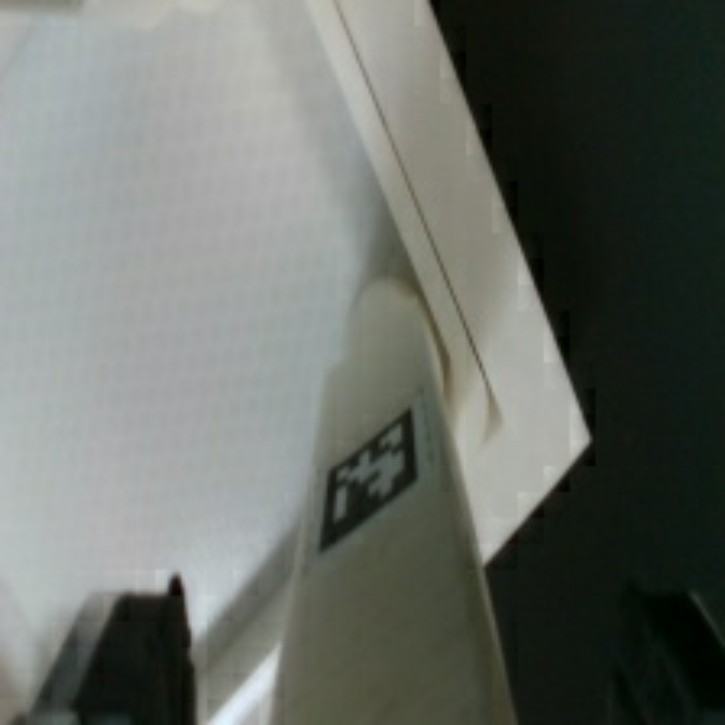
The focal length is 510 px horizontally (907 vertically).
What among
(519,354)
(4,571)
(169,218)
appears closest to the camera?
(519,354)

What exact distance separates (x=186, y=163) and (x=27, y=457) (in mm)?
92

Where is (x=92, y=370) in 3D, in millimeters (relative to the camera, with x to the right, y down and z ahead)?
(-103, 3, 192)

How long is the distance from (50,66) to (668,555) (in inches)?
9.81

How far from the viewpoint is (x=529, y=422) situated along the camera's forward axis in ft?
0.540

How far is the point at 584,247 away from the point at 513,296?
4.3 centimetres

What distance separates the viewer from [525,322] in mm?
159

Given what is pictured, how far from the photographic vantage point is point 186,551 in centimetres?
20.4

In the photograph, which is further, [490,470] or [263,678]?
[263,678]

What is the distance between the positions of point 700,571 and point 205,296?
0.202 m

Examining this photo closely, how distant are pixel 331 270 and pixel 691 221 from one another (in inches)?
5.02

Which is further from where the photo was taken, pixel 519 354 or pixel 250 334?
pixel 250 334

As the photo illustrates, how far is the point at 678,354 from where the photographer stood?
18.9 centimetres

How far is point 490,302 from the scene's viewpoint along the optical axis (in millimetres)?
159

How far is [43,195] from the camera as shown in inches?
7.12

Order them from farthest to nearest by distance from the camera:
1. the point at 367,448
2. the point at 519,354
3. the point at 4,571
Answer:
the point at 4,571 > the point at 519,354 > the point at 367,448

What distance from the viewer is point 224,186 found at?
7.09 inches

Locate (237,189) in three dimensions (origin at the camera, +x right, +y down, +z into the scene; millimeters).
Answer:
(-46, -33, 180)

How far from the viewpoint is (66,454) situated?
19.7 cm

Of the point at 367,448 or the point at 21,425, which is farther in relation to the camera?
the point at 21,425

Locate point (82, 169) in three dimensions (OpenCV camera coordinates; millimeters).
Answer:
(-100, -37, 179)

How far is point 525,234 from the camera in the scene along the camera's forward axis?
18.2 cm

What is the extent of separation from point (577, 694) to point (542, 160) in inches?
4.97
